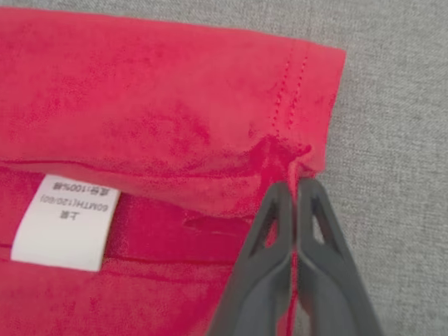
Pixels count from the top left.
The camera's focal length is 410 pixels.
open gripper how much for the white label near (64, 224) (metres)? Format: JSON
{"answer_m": 0.025}
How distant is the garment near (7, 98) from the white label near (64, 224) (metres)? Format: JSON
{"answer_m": 0.042}
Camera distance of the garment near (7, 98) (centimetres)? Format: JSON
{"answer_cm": 12.4}
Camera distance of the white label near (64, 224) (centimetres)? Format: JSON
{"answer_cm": 11.9}
